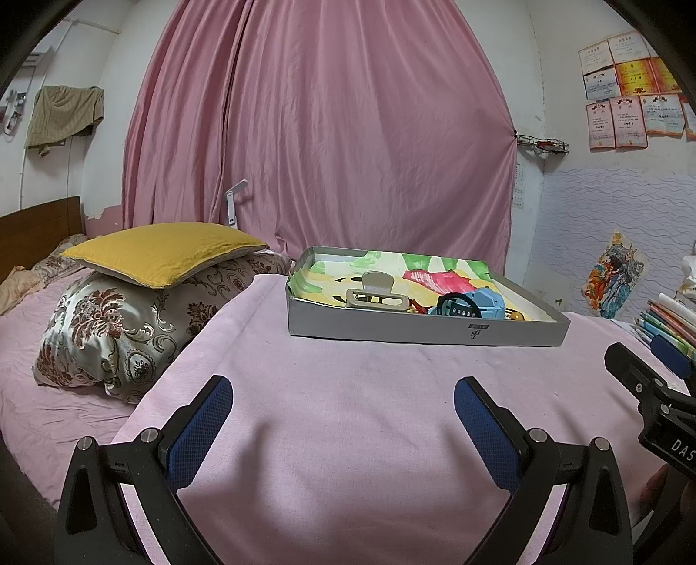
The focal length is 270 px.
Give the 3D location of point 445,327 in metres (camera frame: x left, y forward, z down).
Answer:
(-0.094, 0.235, 0.023)

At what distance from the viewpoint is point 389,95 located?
3.380 ft

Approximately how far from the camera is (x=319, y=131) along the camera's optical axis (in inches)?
45.30

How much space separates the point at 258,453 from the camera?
0.121 m

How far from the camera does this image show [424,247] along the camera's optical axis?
52.75 inches

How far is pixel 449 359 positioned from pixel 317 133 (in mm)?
1321

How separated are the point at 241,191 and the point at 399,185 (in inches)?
33.28

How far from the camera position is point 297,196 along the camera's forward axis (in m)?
1.288

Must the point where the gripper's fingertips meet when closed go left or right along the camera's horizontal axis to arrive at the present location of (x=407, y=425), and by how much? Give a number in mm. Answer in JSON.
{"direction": "right", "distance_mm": 40}

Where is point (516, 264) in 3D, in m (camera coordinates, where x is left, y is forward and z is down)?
(-1.036, 1.359, -0.234)

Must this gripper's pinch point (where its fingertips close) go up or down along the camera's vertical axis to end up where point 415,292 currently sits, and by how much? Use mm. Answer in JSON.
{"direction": "up", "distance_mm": 50}

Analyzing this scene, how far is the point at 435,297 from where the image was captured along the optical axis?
1.202 ft

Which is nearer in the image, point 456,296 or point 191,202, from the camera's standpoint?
point 456,296

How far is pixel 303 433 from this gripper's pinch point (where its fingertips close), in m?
0.047

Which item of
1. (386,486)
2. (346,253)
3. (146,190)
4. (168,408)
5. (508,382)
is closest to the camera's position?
(386,486)

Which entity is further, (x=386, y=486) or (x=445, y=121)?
(x=445, y=121)

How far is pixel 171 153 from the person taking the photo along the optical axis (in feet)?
3.907

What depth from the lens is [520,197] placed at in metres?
1.218

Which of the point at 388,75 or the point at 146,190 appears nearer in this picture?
the point at 388,75

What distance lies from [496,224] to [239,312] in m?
1.458

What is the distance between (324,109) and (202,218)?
3.034 ft

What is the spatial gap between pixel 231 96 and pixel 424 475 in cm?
166.3

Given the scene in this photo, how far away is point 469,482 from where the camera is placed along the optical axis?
0.111 metres

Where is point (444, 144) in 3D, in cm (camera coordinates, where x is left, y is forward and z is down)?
(-50.6, 110.8, -79.8)

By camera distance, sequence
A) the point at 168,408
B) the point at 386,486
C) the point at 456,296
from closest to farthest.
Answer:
the point at 386,486 → the point at 168,408 → the point at 456,296

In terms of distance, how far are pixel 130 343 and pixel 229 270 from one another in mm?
397

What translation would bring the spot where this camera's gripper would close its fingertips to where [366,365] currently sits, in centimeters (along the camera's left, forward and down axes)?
(-1.8, 7.8, 1.5)
